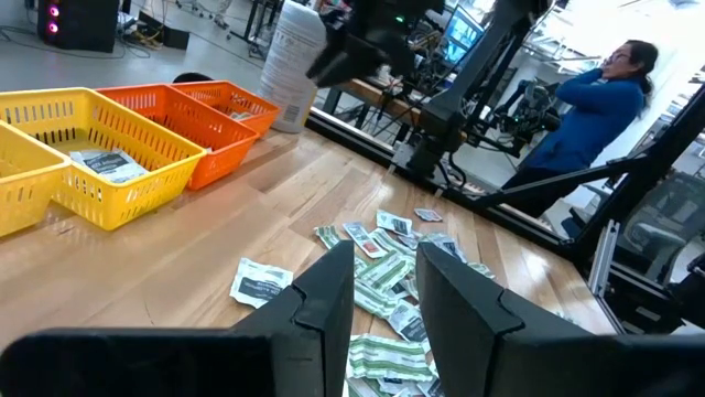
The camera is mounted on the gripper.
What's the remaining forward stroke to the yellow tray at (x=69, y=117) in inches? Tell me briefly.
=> Something like 10.6 inches.
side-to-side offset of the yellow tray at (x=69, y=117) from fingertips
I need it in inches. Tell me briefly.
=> About 11.9 inches to the left, I think.
